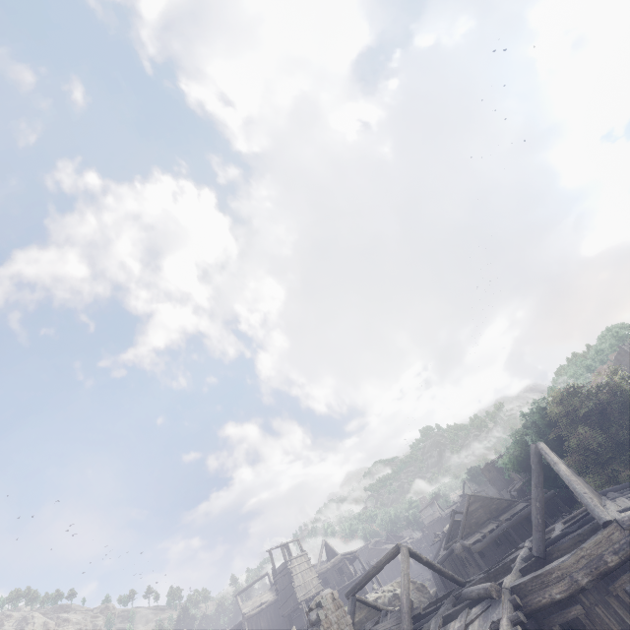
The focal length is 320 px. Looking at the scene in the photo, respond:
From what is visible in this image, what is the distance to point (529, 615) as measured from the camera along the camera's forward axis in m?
10.9

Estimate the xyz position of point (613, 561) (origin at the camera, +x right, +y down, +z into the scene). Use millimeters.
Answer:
(9492, 7834, 10008)

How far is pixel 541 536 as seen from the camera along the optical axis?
13.1 metres

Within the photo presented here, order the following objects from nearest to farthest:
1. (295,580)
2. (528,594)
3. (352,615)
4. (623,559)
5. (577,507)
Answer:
(623,559), (528,594), (352,615), (295,580), (577,507)

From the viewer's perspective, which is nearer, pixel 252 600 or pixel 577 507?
pixel 252 600

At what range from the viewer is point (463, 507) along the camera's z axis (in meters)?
73.6

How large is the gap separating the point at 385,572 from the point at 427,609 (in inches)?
2633

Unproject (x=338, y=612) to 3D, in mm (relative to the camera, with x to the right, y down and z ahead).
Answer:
(951, 12237, 12945)

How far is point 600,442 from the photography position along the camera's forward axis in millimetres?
22922

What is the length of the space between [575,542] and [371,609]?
42.0ft

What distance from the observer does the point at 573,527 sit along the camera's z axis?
13.9 m

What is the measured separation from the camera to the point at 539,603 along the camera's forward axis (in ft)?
35.2

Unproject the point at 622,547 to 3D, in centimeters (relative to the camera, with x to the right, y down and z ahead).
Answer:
(975, 738, 998)

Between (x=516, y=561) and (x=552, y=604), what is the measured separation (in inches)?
185

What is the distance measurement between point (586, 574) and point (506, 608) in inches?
111

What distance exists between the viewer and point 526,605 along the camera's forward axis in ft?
35.9

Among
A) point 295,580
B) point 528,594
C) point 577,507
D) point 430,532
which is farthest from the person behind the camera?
point 430,532

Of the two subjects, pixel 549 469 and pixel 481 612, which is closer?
pixel 481 612

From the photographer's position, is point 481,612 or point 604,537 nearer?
point 604,537

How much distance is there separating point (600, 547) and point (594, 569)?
0.71 metres

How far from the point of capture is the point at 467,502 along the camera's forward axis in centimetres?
3691

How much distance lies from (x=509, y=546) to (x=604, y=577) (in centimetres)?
3070

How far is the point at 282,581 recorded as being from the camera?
3544 centimetres
